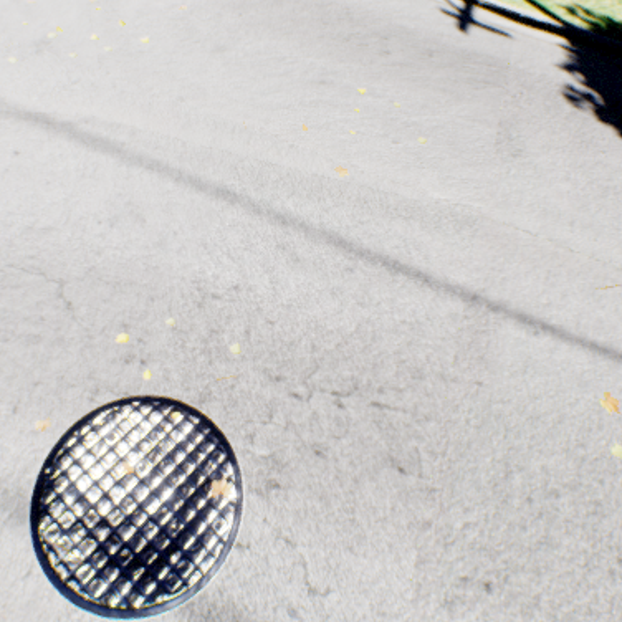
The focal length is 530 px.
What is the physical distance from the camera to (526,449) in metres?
3.75

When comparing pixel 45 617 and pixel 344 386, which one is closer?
pixel 45 617

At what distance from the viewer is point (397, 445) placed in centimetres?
357

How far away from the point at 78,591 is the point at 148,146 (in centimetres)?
341

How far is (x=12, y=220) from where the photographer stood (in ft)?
12.4

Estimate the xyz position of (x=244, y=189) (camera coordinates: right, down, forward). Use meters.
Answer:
(-0.59, -1.07, 4.49)

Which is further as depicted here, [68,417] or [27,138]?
[27,138]

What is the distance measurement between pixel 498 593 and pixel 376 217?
9.13ft

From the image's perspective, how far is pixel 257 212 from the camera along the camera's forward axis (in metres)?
4.38

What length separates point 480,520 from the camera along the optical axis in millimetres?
3421

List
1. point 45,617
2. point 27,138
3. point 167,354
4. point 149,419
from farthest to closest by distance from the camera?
point 27,138 > point 167,354 > point 149,419 > point 45,617

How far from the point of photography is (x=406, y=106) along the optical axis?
18.7 ft

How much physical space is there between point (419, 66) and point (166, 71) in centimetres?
304

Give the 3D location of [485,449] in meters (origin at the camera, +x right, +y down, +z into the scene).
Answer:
(1.10, 0.86, 3.68)

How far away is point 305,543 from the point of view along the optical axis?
3.13 metres

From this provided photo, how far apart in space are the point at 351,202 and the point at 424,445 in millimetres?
2140

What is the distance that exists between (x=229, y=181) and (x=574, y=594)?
3652 mm

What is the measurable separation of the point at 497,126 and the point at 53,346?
501 centimetres

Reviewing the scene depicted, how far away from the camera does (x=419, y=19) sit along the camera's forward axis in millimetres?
6928

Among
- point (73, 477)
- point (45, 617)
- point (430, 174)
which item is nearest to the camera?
point (45, 617)

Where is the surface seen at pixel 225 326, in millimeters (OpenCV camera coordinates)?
(-612, 98, 3725)

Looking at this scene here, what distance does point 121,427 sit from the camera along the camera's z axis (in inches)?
125
